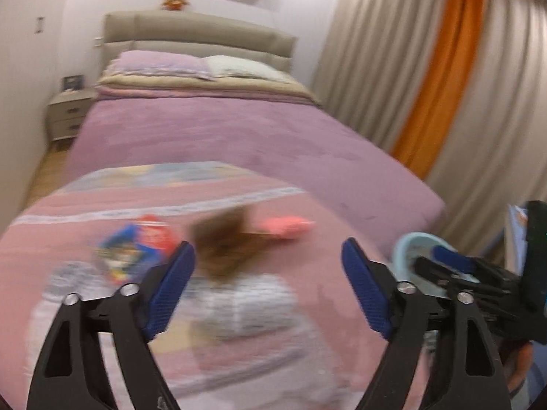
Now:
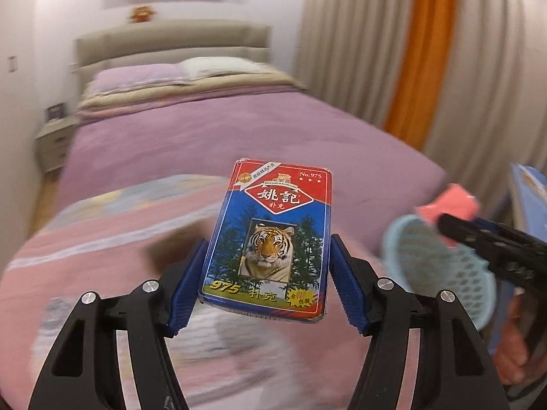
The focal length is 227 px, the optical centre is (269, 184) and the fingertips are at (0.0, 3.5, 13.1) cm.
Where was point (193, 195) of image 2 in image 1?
[227, 182]
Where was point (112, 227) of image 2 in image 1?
[142, 198]
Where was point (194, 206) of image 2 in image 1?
[229, 192]
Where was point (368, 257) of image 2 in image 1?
[384, 261]
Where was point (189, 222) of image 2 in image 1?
[229, 206]
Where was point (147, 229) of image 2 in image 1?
[182, 206]
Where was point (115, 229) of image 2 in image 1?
[146, 201]
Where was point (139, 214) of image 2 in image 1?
[171, 191]
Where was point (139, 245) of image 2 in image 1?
[175, 220]
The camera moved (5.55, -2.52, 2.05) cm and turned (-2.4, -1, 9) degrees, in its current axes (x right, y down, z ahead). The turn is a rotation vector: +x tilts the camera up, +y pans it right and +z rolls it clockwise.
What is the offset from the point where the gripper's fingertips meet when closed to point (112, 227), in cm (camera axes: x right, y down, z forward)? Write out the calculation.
Match in image 1: (142, 198)
Lens distortion: too large to triangulate
Estimated depth ≈ 26.3 cm
Right of the camera ≈ -22.4 cm
Down from the camera ≈ 6.0 cm
Offset = (right, down, depth) − fingertips = (-22.4, 6.0, 26.3) − (0.0, 3.5, 13.1) = (-22.4, 2.5, 13.2) cm
Between the fingers? no
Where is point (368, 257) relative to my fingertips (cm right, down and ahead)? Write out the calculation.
Match in image 1: (384, 261)
Lens distortion: too large to triangulate
Estimated depth ≈ 28.1 cm
Right of the camera ≈ 13.6 cm
Down from the camera ≈ 10.1 cm
Offset = (right, down, depth) − fingertips = (13.6, 10.1, 28.1) − (0.0, 3.5, 13.1) = (13.6, 6.6, 15.0) cm
Between the fingers? no
